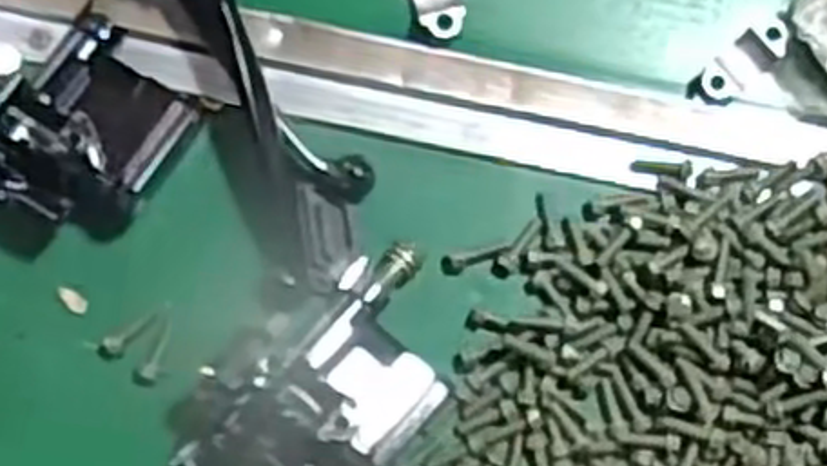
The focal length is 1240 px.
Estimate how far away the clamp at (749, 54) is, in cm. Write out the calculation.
Edges: (704, 101), (788, 26)
Physical size ≈ 4.7 cm
Size in pixels = √((788 - 704)² + (101 - 26)²) = 113 px
Distance from the camera = focal length · physical size / size in pixels = 1240 · 4.7 / 113 = 51.6 cm
